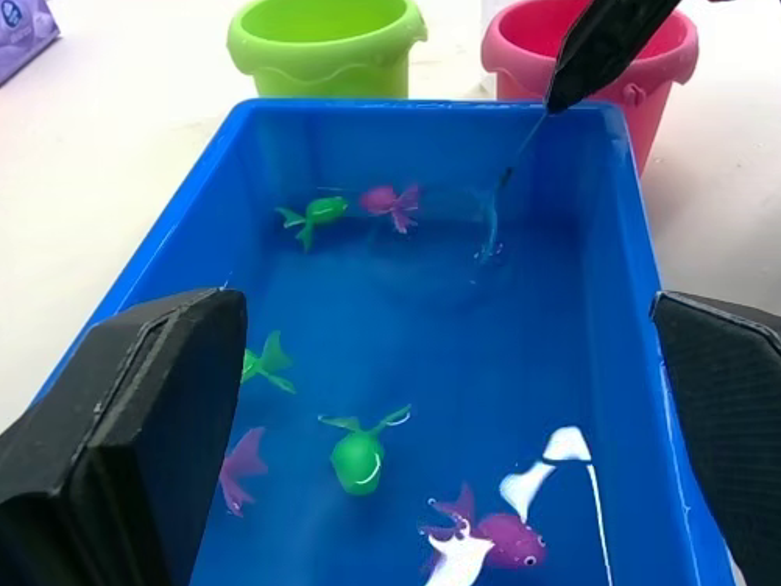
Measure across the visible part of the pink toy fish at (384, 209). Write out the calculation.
Real size: about 2.7 cm
Opposite edges: (365, 209), (415, 209)
Apparent size = 415 - 365 = 50 px
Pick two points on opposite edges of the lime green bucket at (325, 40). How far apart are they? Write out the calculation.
Real size: about 10.9 cm
Opposite edges: (228, 40), (423, 40)
Apparent size = 423 - 228 = 195 px
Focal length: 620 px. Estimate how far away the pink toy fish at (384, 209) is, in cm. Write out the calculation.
Depth = focal length * real size / apparent size = 620 * 2.7 / 50 = 33.5 cm
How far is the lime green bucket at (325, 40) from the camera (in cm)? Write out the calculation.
Depth = focal length * real size / apparent size = 620 * 10.9 / 195 = 34.7 cm
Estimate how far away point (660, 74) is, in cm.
27.6
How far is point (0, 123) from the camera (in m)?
0.477
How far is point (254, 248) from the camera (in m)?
0.312
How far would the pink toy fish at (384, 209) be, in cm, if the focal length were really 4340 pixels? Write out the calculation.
Depth = focal length * real size / apparent size = 4340 * 2.7 / 50 = 234.4 cm
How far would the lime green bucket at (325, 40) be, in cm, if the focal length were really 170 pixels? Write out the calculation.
Depth = focal length * real size / apparent size = 170 * 10.9 / 195 = 9.5 cm
